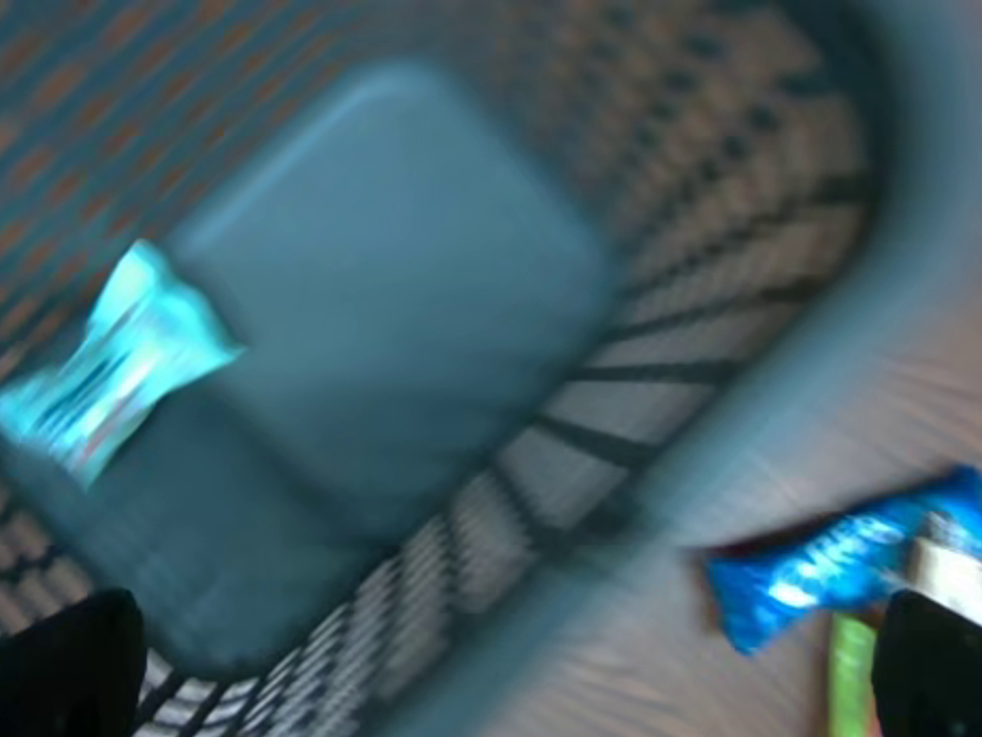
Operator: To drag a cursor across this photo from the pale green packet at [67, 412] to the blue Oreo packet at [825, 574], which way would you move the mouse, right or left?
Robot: right
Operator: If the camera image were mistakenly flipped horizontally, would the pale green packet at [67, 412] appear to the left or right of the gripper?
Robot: right
